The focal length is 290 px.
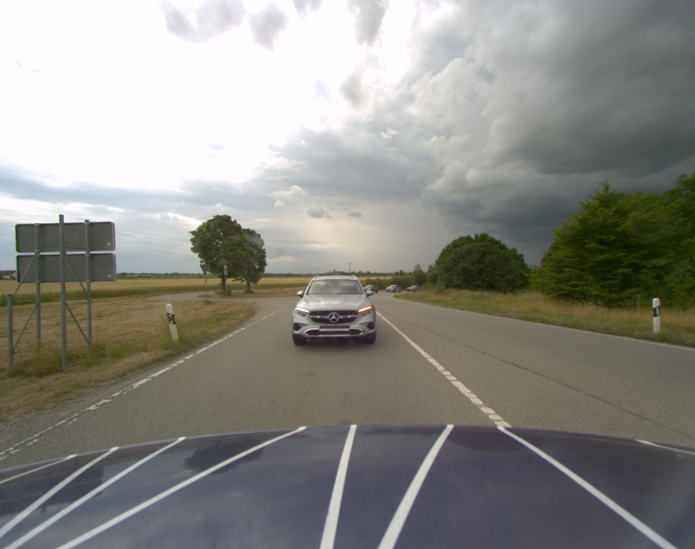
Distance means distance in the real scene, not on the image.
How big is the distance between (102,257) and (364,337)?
18.5 feet

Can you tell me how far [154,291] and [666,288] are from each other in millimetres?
43871

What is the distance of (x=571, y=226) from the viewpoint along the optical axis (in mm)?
14844

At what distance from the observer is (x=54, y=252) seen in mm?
5425

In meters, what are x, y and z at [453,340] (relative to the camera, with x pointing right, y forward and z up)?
(2.86, 7.56, -1.77)

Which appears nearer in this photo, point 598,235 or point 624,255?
point 624,255

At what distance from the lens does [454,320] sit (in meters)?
11.6

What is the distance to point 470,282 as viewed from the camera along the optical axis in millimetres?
31771

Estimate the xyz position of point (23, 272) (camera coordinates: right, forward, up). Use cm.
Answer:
(-674, 612, 3)

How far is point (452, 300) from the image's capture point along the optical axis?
78.4ft

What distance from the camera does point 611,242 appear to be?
46.3 feet

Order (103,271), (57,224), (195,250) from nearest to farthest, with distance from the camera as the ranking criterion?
(57,224), (103,271), (195,250)

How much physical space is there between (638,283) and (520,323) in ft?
27.5

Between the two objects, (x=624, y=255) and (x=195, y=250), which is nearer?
(x=624, y=255)

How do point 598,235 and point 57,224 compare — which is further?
point 598,235

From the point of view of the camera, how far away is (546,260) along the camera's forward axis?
1734 centimetres

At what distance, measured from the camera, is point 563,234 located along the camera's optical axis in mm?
15954

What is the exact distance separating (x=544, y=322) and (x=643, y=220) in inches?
327

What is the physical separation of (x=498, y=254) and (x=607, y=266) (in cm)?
1816

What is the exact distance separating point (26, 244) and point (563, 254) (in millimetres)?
23221

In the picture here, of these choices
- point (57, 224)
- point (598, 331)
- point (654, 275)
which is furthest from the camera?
point (654, 275)

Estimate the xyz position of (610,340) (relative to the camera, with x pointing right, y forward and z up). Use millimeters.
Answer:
(7340, 7753, -1840)

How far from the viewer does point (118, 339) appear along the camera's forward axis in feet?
28.5
